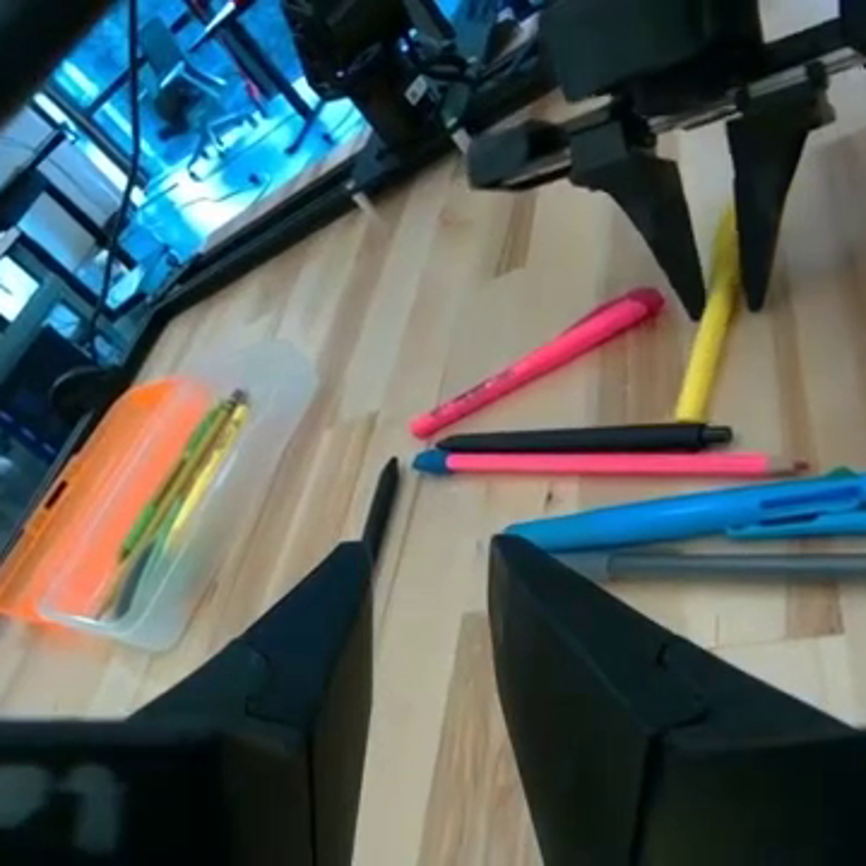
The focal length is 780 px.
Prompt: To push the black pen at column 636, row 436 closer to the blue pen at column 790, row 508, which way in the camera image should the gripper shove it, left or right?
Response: Right.

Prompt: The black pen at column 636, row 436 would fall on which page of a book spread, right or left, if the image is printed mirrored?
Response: Left.

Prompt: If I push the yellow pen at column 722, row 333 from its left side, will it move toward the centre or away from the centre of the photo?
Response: Away from the centre.

